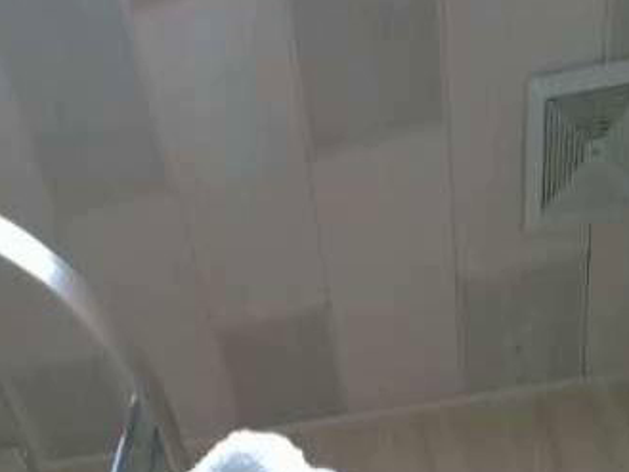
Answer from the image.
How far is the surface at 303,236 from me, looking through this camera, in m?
1.461 m

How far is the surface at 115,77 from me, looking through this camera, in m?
1.327 m

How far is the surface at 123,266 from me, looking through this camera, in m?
1.500 m

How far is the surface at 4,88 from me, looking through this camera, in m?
1.339 m

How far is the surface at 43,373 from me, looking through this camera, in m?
1.627 m

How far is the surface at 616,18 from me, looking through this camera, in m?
1.273 m

